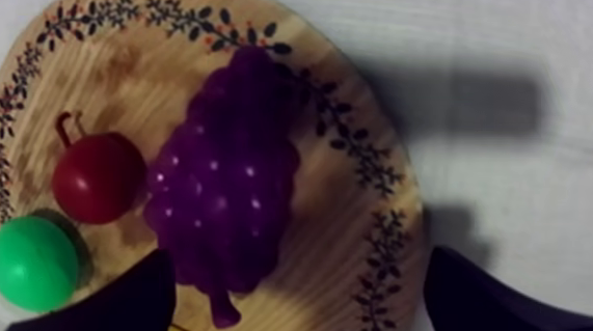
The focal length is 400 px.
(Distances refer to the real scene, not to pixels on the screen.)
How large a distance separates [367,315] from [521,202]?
0.107 m

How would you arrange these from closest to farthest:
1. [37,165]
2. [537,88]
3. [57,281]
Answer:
[537,88], [57,281], [37,165]

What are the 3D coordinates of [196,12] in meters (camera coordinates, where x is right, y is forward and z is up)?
(-0.049, 0.186, 0.077)

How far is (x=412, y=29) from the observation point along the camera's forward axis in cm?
17.7

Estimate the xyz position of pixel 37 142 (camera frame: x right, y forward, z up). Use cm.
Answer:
(-17.8, 23.6, 1.7)

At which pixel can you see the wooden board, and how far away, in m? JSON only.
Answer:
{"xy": [130, 75], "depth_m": 0.209}

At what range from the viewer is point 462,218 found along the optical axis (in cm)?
19.9

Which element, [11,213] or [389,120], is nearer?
[389,120]

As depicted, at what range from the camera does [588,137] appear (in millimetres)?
172

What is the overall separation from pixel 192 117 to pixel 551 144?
17.7 centimetres

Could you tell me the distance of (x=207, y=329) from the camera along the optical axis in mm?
253

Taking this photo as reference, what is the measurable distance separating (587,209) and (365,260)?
0.133 metres

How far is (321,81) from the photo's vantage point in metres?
0.184

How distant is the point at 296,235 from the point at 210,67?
0.099 metres

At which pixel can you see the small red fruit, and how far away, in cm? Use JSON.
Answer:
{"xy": [99, 177], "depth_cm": 19.1}

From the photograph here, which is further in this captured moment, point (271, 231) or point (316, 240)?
point (316, 240)

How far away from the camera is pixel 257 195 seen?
0.545ft

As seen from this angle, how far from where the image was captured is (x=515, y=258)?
0.199m

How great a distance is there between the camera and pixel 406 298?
0.206 meters
